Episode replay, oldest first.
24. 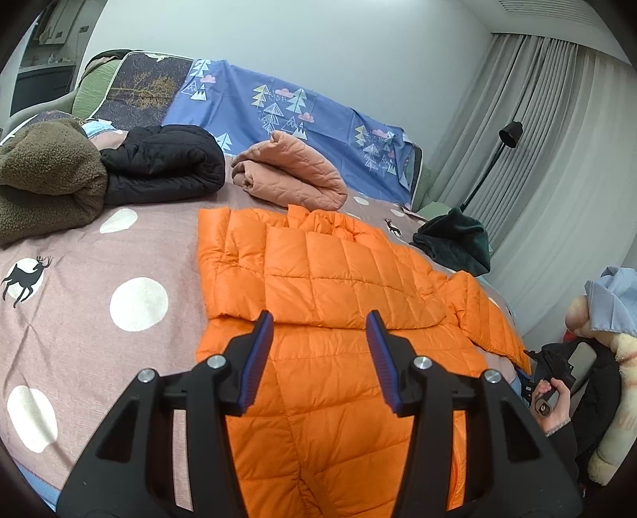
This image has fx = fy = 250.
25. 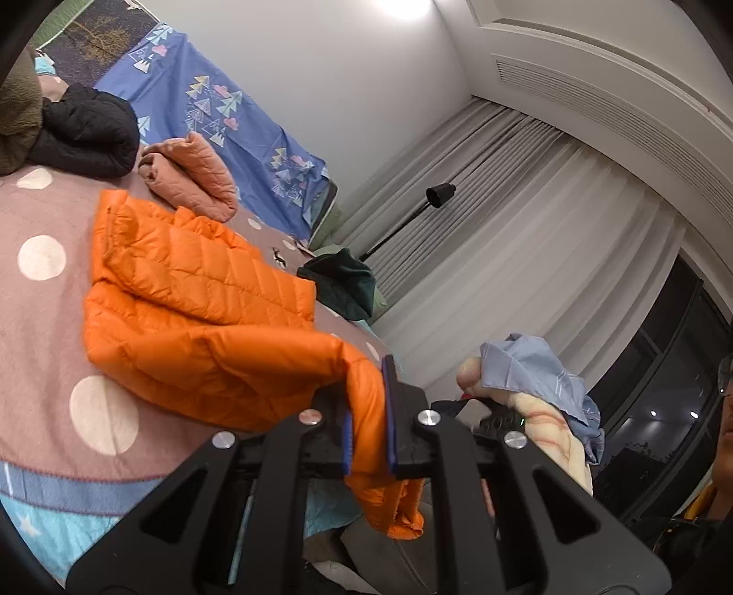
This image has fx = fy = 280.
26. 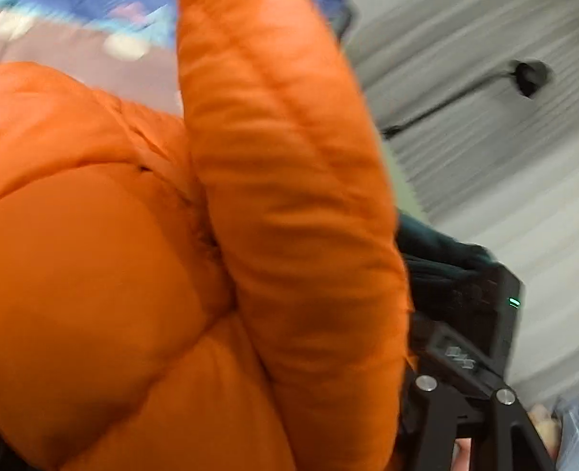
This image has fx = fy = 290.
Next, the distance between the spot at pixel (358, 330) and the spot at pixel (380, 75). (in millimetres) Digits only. 1278
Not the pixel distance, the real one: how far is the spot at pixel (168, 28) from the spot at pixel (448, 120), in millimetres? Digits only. 958
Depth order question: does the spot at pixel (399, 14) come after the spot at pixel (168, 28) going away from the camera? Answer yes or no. yes
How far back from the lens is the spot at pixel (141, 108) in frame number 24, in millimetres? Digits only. 791
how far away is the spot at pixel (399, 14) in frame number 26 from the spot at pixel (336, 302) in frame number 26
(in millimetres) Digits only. 1487
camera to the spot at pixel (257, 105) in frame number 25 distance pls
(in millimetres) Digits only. 1094
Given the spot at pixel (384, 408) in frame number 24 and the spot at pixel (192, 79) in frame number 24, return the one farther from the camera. spot at pixel (192, 79) in frame number 24
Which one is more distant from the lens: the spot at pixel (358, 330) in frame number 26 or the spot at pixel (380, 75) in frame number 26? spot at pixel (380, 75) in frame number 26
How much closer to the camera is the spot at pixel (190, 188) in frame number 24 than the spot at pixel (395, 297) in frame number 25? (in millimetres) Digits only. 1234
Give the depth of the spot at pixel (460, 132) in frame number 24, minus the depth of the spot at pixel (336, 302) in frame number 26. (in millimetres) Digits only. 1377
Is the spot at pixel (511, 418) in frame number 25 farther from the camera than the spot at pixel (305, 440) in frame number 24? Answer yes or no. yes
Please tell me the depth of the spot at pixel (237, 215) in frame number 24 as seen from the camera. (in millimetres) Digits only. 316
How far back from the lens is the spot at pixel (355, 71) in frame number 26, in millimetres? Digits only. 1134
